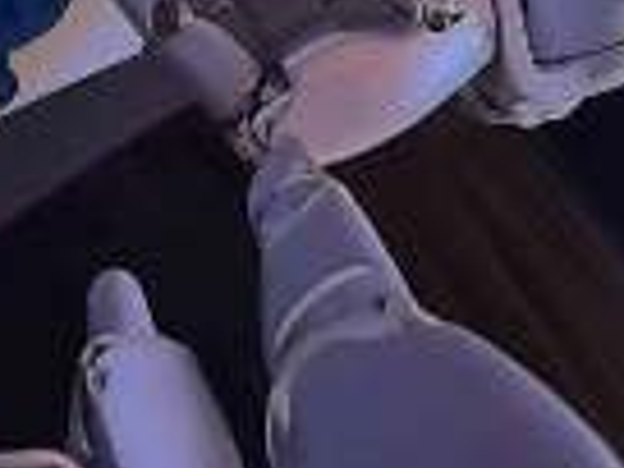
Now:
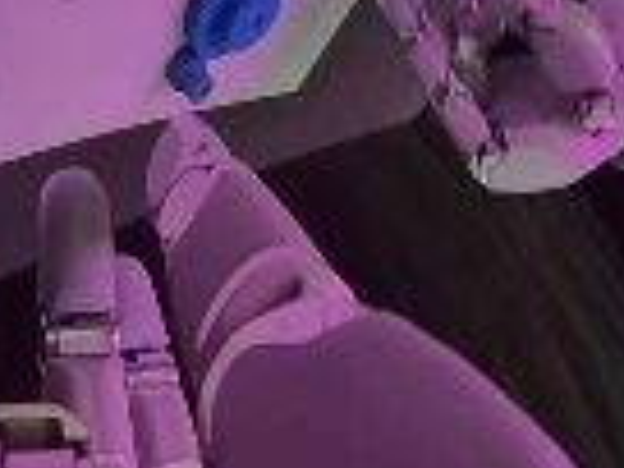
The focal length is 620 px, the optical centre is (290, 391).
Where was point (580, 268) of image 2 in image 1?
[500, 156]
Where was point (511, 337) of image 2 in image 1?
[436, 241]
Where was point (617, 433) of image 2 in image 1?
[556, 315]
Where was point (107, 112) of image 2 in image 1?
out of view
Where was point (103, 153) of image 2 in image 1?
out of view
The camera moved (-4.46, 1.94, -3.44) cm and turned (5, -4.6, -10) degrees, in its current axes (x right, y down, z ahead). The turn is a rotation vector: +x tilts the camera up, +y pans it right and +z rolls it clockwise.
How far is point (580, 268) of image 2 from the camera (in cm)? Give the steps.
Same point in image 1: (500, 156)
Lens distortion: too large to triangulate
Depth by eye ≈ 203.2 cm
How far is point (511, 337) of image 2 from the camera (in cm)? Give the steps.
Same point in image 1: (436, 241)
Lens distortion: too large to triangulate
Depth by eye ≈ 147.9 cm
